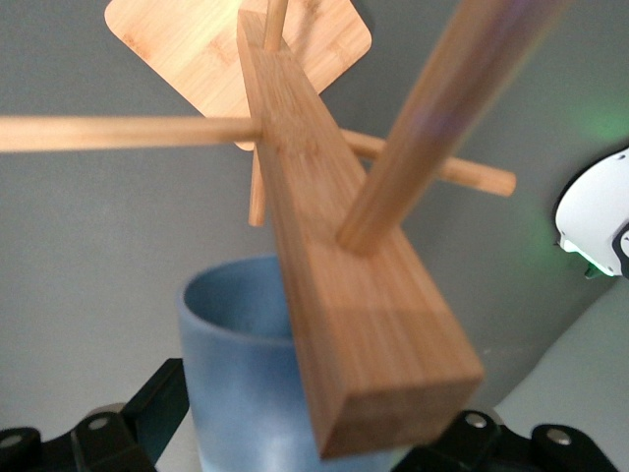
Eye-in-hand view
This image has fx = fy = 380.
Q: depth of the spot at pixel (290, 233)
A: 9.3 cm.
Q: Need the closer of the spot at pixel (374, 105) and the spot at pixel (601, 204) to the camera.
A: The spot at pixel (374, 105).
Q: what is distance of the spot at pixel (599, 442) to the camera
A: 72.5 cm.
